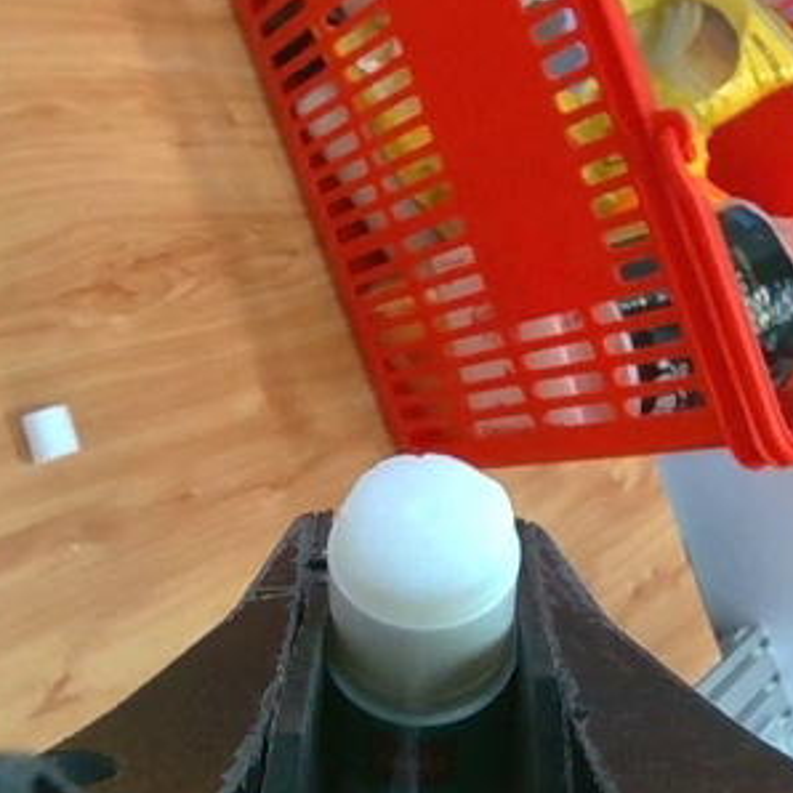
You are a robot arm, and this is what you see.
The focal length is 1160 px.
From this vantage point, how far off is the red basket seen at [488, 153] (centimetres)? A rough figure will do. 55 centimetres
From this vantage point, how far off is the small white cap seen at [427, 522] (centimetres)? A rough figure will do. 10 centimetres
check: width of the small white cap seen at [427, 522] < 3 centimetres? yep
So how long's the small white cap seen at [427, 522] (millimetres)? 25 millimetres
